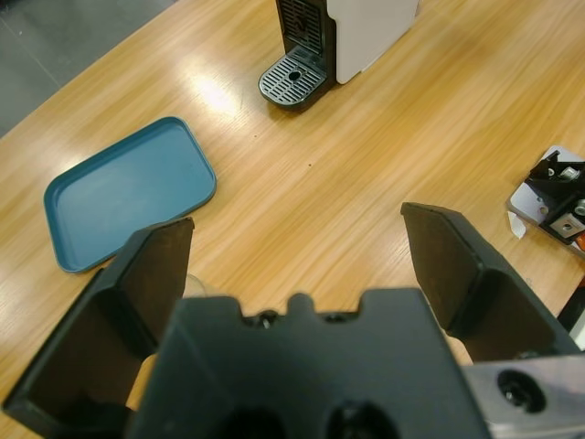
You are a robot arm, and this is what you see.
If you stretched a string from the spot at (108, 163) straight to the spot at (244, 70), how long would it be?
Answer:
about 10.3 inches
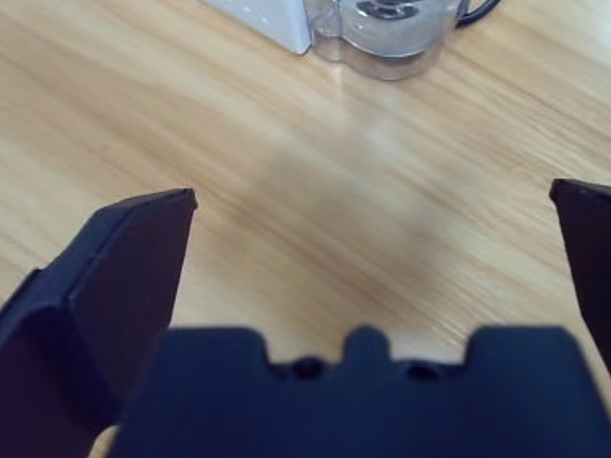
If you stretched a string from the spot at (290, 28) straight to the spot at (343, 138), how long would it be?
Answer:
about 2.6 inches
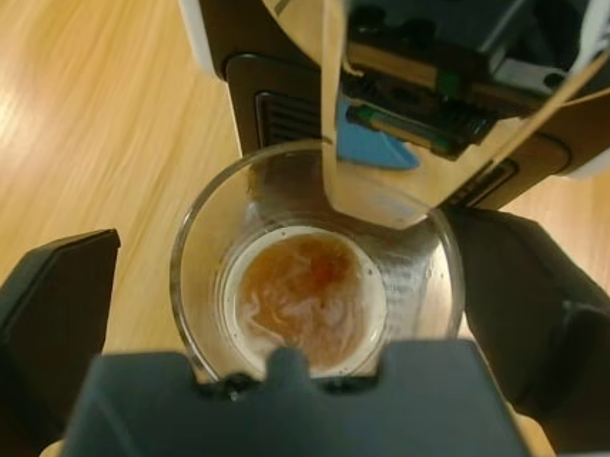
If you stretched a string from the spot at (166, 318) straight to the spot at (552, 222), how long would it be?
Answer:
about 8.0 inches
